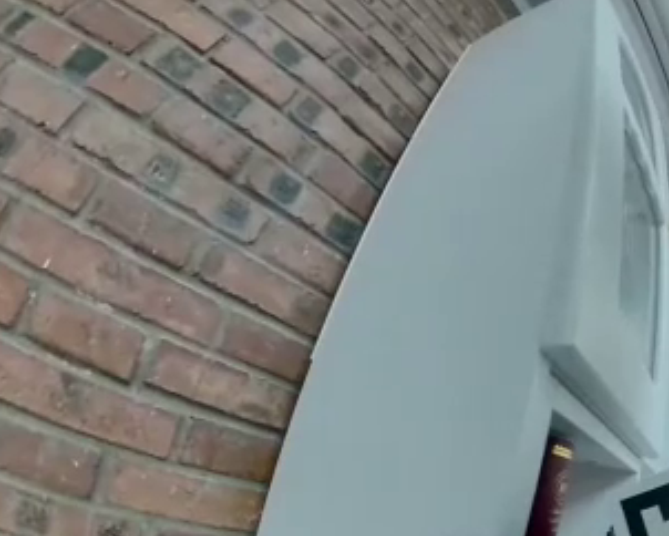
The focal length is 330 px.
Measured in 3D, the distance from the book near (548, 483) to the cabinet near (439, 348) is 11.4 cm.
The 3D distance between the point at (621, 147) and the point at (255, 424) comes to 43.6 cm.
Looking through the camera, the point at (647, 100) is about 41.6 cm away.
